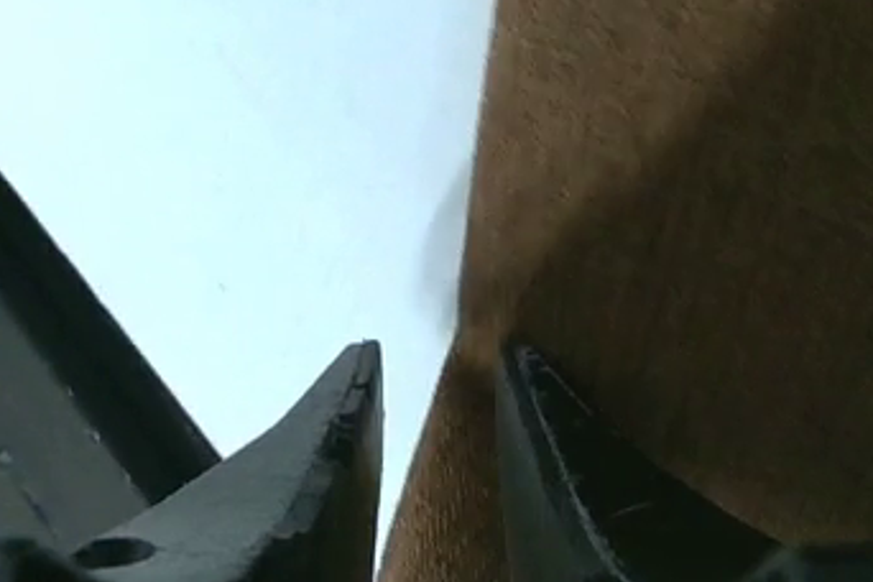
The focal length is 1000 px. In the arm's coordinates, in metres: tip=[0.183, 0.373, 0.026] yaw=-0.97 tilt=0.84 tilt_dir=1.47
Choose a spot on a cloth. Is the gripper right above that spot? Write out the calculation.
Cloth: at (864, 146)
Where the gripper would land: (453, 340)
Error right in the picture ≈ 0.055 m
Error up in the picture ≈ 0.042 m
Picture right, in the arm's axes = (cos(yaw), sin(yaw)) = (cos(-0.97), sin(-0.97)) = (0.565, -0.825)
Picture up, in the arm's axes = (-sin(yaw), cos(yaw)) = (0.825, 0.565)
Move = error right × picture right + error up × picture up = 0.055 × (0.565, -0.825) + 0.042 × (0.825, 0.565) = (0.066, -0.022) m
Target = tip + move = (0.183, 0.373) + (0.066, -0.022) = (0.249, 0.351) m
Distance to move = √(0.066² + (-0.022)²) = 0.070 m
Lined up (within 0.02 m)? 0.070 ≥ 0.02, so no
